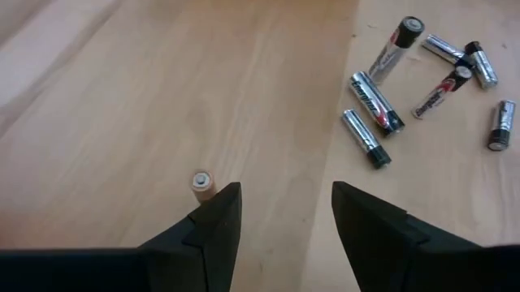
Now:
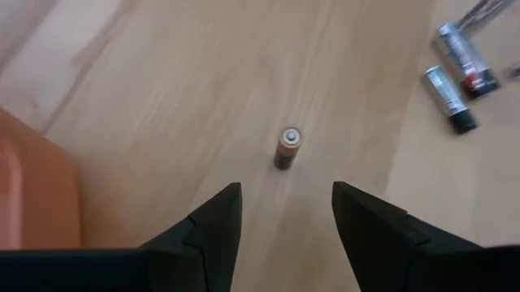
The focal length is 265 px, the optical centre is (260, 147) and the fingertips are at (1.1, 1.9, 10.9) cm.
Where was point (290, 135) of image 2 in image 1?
[199, 179]
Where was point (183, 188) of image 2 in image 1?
[107, 238]
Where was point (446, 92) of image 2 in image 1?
[362, 131]
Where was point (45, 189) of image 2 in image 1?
out of view
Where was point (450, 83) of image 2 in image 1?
[365, 123]
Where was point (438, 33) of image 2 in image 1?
[351, 80]
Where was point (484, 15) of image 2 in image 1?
[384, 66]
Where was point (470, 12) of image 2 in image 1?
[375, 63]
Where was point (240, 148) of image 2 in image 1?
[169, 192]
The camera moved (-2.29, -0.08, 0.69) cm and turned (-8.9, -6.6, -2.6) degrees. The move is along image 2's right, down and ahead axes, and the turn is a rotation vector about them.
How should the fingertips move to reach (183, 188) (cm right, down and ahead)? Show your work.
Same point in image 1: (107, 238)
Lens distortion: small
Corrected for the turn = (107, 238) rotated by (8.9, 6.6, 2.6) degrees = (147, 185)
Disparity in x = 147 - 183 = -36 px
Pixels from centre = 147 - 260 = -113 px
Depth = (focal length * move right - pixels from centre * move ahead) / disparity = (265 * (-2.29) - (-113) * 0.69) / (-36) = (-606.85 - (-77.97)) / (-36) = -528.88 / (-36) = 14.7 cm
Right of the camera = (x - centre x) * depth / focal length = (183 - 260) * 14.7 / 265 = -4.3 cm
Down from the camera = (y - centre y) * depth / focal length = (188 - 147) * 14.7 / 265 = 2.3 cm
From the fingertips = (right, down, depth) - fingertips = (-4.3, 2.3, 14.7) - (1.1, 1.9, 10.9) = (-5.4, 0.4, 3.8) cm
Would closing now pinch that exact spot? no
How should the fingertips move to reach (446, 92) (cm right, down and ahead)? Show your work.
Same point in image 1: (362, 131)
Lens distortion: small
Corrected for the turn = (362, 131) rotated by (8.9, 6.6, 2.6) degrees = (403, 93)
Disparity in x = 403 - 446 = -43 px
Pixels from centre = 403 - 260 = 143 px
Depth = (focal length * move right - pixels from centre * move ahead) / disparity = (265 * (-2.29) - 143 * 0.69) / (-43) = (-606.85 - 98.67) / (-43) = -705.52 / (-43) = 16.4 cm
Right of the camera = (x - centre x) * depth / focal length = (446 - 260) * 16.4 / 265 = 11.5 cm
Down from the camera = (y - centre y) * depth / focal length = (92 - 147) * 16.4 / 265 = -3.4 cm
From the fingertips = (right, down, depth) - fingertips = (11.5, -3.4, 16.4) - (1.1, 1.9, 10.9) = (10.4, -5.3, 5.5) cm
Would closing now pinch that exact spot? no
